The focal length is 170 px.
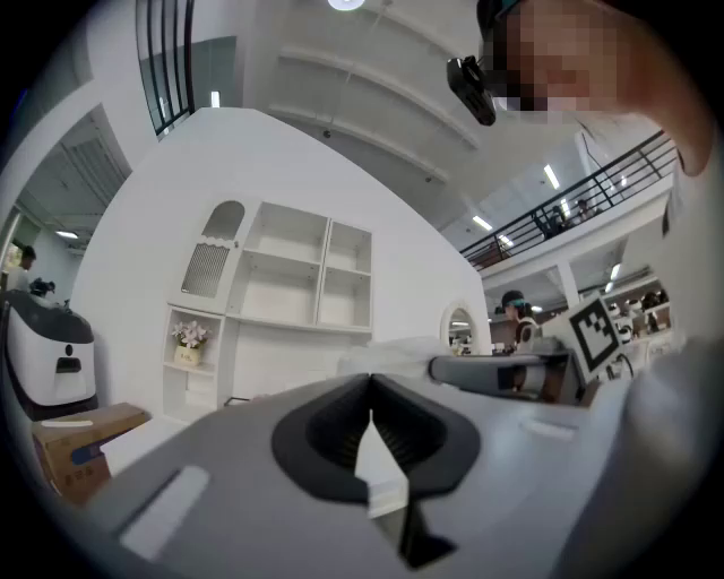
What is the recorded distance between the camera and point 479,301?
183.5 cm

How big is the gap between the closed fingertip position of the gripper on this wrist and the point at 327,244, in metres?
0.88

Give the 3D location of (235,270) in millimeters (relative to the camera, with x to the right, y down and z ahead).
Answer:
(-586, -81, 666)

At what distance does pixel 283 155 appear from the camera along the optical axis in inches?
49.95

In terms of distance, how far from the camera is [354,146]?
11.634 ft

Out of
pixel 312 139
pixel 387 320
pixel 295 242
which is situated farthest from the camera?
pixel 312 139

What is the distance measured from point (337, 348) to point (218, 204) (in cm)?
106.6

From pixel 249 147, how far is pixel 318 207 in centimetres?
99.6

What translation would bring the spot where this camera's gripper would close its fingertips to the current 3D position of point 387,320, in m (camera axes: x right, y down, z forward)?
(0.152, 0.176, 1.090)

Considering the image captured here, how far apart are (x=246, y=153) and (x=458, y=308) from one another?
2.47m

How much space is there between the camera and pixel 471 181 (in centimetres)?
405.1

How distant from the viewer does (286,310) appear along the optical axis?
945mm

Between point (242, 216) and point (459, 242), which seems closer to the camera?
point (242, 216)

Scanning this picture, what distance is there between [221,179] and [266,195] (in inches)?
16.73

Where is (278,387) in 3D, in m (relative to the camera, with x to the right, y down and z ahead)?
(-0.468, 0.538, 0.795)

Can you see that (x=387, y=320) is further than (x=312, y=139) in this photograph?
No

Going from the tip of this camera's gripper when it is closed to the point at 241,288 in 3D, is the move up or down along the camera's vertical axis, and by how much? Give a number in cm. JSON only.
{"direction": "up", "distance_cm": 5.2}

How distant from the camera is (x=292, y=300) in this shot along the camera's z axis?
3.203 feet

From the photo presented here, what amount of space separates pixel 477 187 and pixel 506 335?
4.59m

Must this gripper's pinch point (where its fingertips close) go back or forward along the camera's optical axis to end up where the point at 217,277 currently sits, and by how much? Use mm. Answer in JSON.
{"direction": "forward", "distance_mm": 509}

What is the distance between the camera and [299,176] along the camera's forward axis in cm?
126.1

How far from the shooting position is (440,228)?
511.3 centimetres

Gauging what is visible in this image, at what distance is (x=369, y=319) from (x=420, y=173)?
5084mm

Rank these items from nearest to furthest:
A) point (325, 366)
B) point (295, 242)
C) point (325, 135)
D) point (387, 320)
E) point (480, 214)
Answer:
1. point (325, 366)
2. point (295, 242)
3. point (387, 320)
4. point (325, 135)
5. point (480, 214)

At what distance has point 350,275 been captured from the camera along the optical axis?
96.8 centimetres

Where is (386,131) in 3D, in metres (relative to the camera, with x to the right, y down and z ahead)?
(0.541, -4.001, 3.419)

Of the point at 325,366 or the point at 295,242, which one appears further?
the point at 295,242
